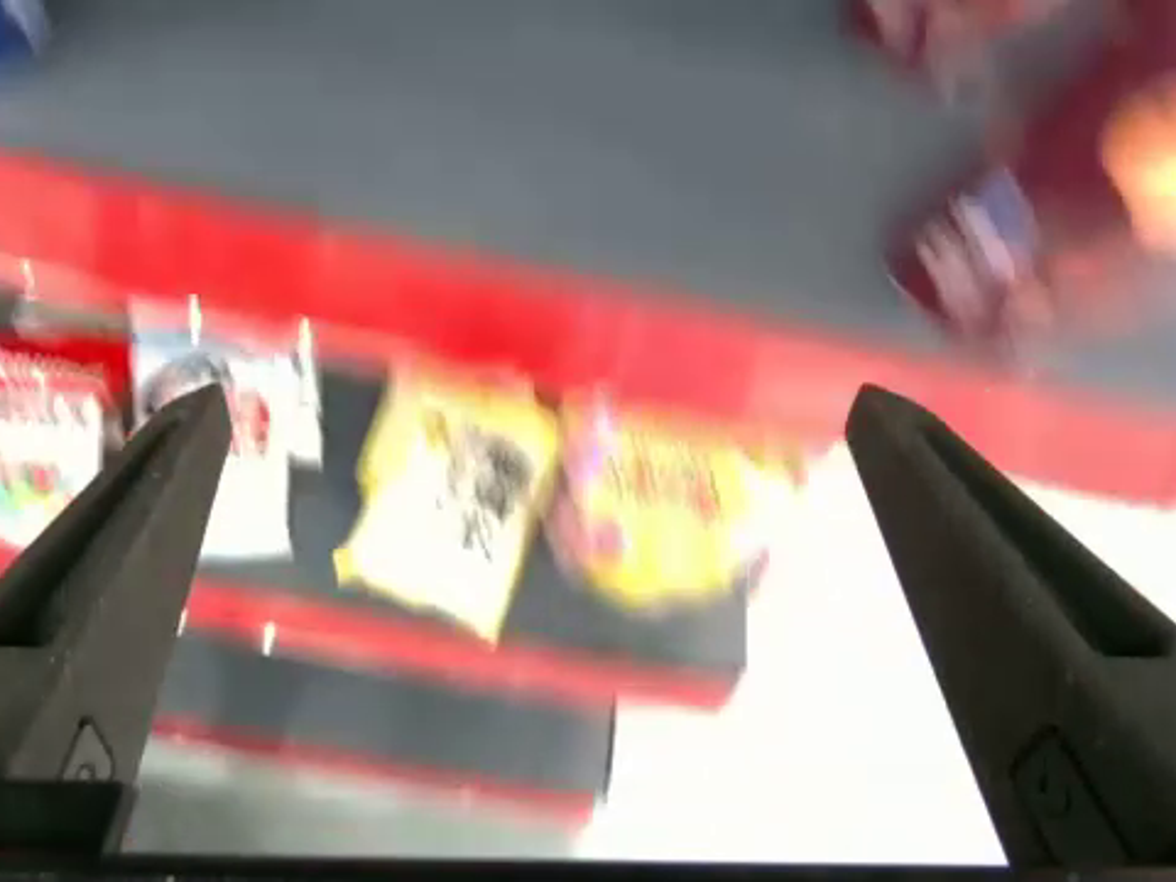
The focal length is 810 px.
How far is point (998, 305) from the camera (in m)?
0.25
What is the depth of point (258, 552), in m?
0.63
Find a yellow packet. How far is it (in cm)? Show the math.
Pixel: (461, 444)
Endpoints: (363, 469), (533, 527)
Size in pixels = √((533 − 363)² + (527 − 469)²) = 180 px
Physical size ≈ 14.8 cm
Depth = focal length × physical size / size in pixels = 810 × 14.8 / 180 = 66.6 cm
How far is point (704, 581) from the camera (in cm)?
69.5
